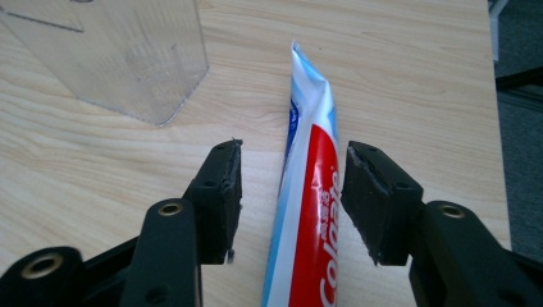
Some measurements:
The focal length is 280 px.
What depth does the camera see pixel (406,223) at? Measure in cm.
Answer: 7.5 centimetres
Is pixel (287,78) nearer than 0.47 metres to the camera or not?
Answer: yes
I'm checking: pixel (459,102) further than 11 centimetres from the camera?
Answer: yes
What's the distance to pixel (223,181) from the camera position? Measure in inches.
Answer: 3.2 inches
